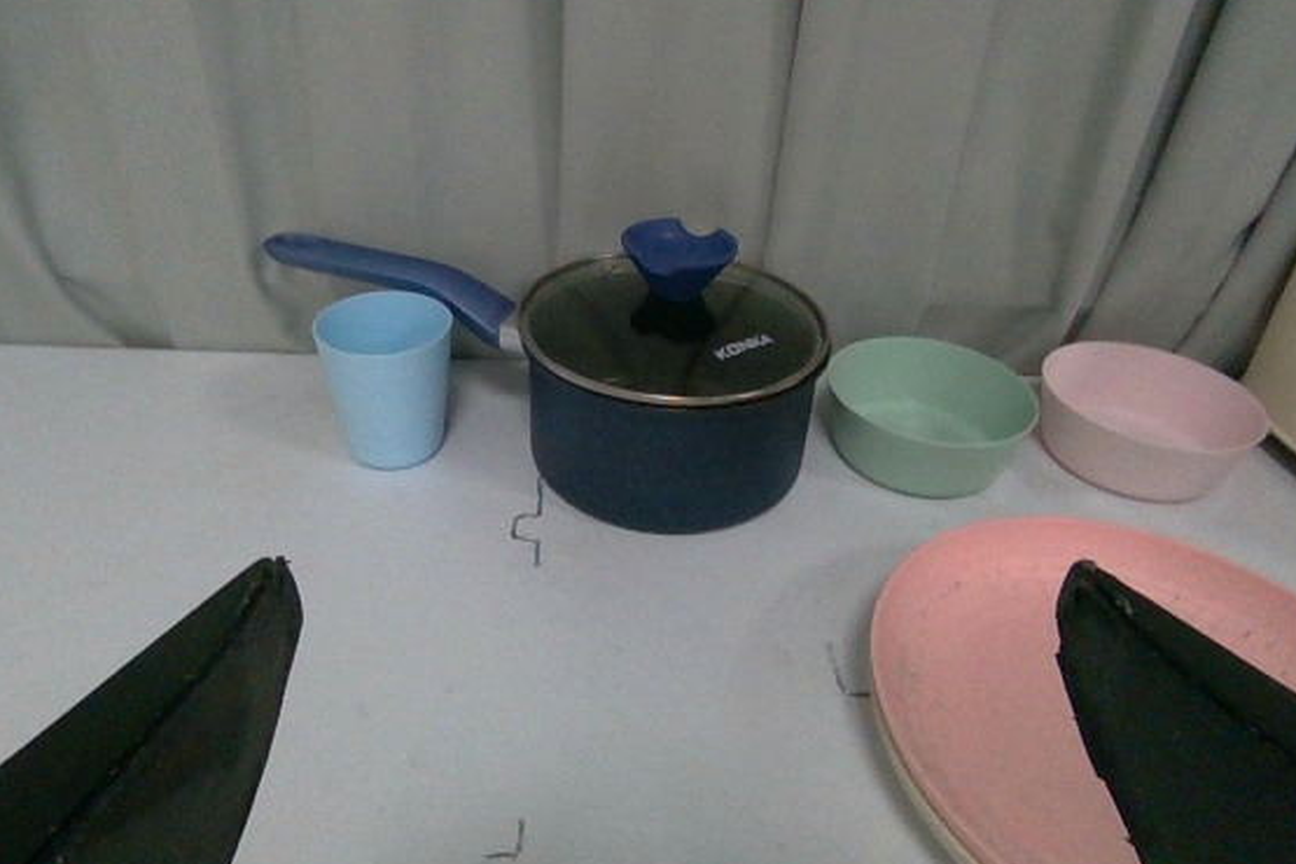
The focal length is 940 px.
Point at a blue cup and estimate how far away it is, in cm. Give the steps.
Position in the image: (405, 433)
Edge pixels: (382, 293), (382, 468)
Span in pixels = 468 − 293 = 175 px
Physical span ≈ 10.2 cm
Distance from the camera = focal length × physical span ÷ span in pixels = 940 × 10.2 ÷ 175 = 54.8 cm
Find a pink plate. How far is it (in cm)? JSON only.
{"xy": [965, 755], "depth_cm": 36.7}
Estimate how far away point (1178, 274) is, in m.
0.58
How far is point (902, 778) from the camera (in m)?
0.35
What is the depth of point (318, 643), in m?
0.43
